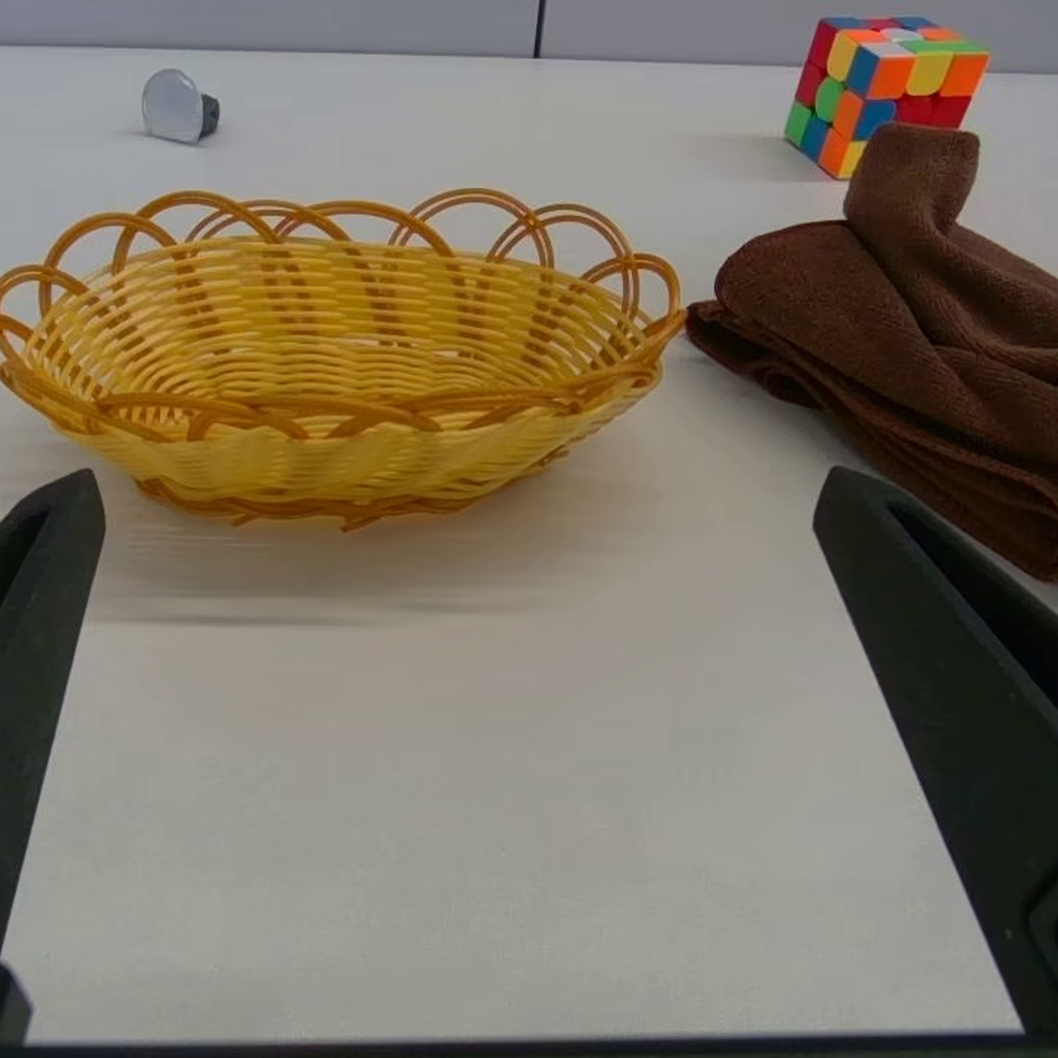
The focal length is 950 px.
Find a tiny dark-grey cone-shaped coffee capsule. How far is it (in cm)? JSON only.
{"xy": [181, 112], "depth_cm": 45.8}
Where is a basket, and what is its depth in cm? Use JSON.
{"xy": [310, 372], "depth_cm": 29.6}
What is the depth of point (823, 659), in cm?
23.0
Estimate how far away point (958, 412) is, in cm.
25.5
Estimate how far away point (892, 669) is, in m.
0.103
